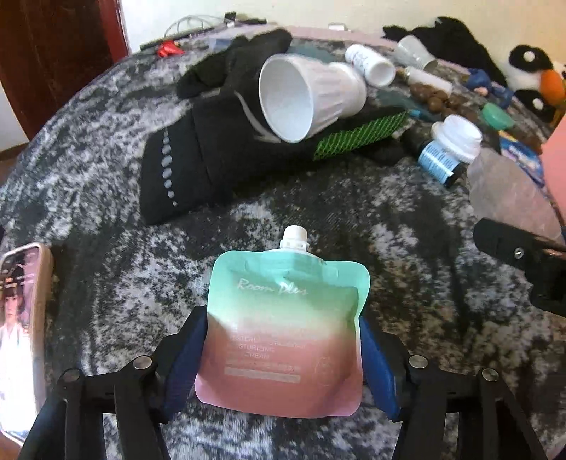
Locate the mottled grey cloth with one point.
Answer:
[407,301]

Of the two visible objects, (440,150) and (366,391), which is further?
(440,150)

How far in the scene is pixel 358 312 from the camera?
93mm

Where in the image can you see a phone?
[21,318]

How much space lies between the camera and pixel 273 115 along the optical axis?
0.137 m

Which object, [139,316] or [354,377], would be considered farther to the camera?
[139,316]

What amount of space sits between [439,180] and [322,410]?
0.182 m

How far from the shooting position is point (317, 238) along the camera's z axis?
0.449 ft

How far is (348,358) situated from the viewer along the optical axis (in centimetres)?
8.5

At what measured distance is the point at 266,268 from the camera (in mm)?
99

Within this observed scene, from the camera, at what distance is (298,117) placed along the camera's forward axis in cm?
12.7

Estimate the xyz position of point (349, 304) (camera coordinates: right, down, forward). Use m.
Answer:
(0.033, 0.030, 0.093)

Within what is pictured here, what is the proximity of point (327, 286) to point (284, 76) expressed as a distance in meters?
0.124

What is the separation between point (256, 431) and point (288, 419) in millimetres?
19

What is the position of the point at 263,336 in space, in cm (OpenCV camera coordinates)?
(-0.4, 4.0, 8.6)

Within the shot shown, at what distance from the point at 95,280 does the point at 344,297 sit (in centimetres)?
16.8

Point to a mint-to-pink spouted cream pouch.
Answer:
[287,283]

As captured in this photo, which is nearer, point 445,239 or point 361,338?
point 361,338

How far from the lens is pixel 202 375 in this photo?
0.084 m

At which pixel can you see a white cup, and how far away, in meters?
[301, 96], 0.119 meters

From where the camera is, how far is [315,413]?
77 millimetres
